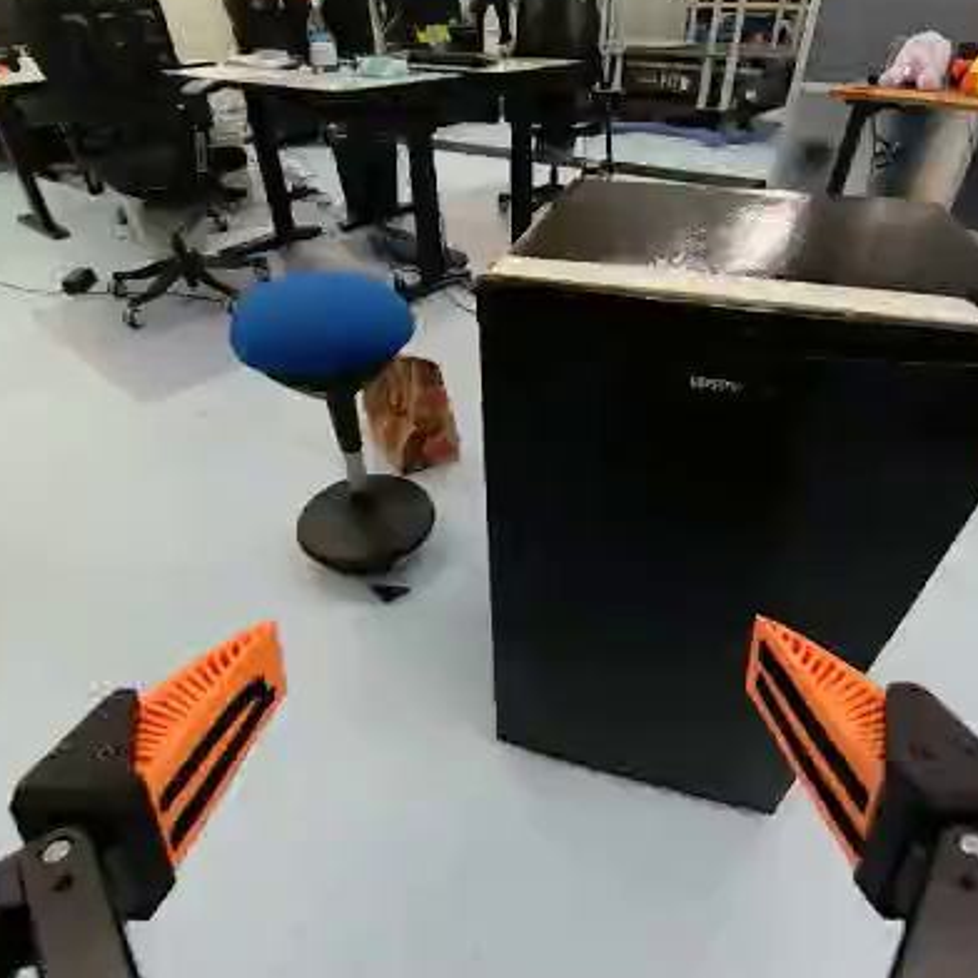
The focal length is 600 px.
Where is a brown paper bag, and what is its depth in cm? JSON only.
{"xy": [412, 412], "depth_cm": 147.0}
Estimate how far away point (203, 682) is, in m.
0.145
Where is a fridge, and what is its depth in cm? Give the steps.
Location: (722, 480)
Edges: (477, 315), (915, 602)
Apparent size = sqrt((915 - 477)**2 + (602 - 315)**2) = 524 px
Physical size ~ 51.7 cm
Distance = focal length * physical size / apparent size = 600 * 51.7 / 524 = 59.2 cm
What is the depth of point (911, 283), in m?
0.515
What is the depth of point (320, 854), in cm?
89.2
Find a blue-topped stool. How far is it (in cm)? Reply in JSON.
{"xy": [320, 333], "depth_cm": 93.5}
